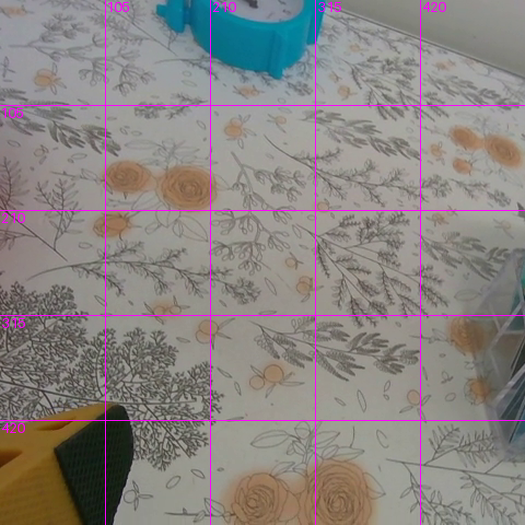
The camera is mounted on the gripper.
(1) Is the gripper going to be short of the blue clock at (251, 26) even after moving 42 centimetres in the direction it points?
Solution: No
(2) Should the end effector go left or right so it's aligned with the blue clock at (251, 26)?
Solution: Left
